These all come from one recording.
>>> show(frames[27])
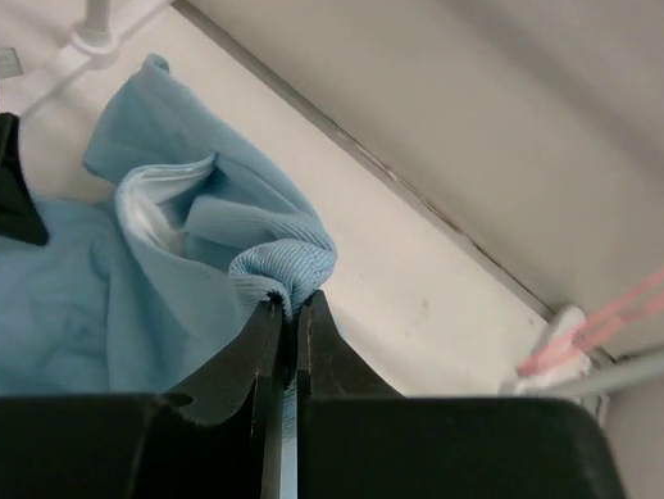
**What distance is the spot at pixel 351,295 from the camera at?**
The range from the camera to the spot at pixel 351,295 is 25 inches.

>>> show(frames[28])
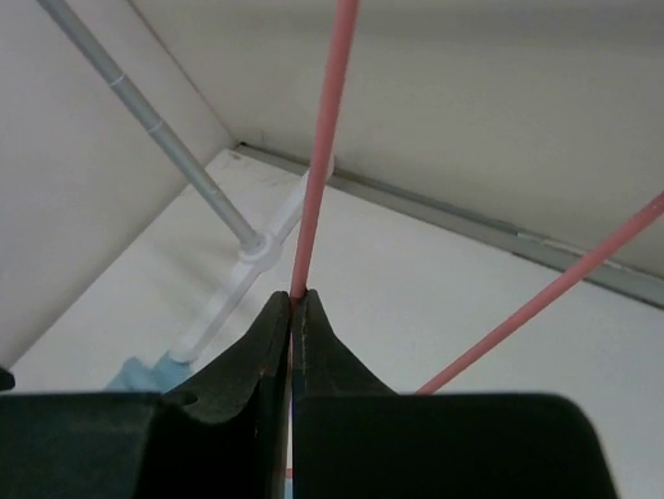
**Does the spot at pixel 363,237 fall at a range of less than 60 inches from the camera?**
Yes

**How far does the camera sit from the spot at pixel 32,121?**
Looking through the camera, the spot at pixel 32,121 is about 29 inches away.

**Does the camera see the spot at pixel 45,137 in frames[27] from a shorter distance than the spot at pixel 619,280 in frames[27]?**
Yes

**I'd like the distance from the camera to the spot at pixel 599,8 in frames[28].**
The spot at pixel 599,8 in frames[28] is at a depth of 13 inches.

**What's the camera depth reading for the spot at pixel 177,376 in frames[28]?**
The image puts the spot at pixel 177,376 in frames[28] at a depth of 26 inches.

